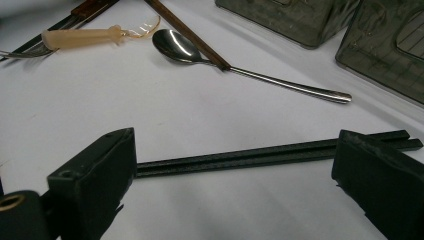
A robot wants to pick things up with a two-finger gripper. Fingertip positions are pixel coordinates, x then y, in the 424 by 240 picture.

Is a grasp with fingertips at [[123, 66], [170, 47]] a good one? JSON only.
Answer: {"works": false, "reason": "finger_hits_object"}

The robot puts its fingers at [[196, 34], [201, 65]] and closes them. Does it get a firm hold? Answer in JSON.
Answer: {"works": false, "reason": "slips"}

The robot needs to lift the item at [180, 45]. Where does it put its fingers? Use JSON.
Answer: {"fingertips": [[154, 71], [191, 35]]}

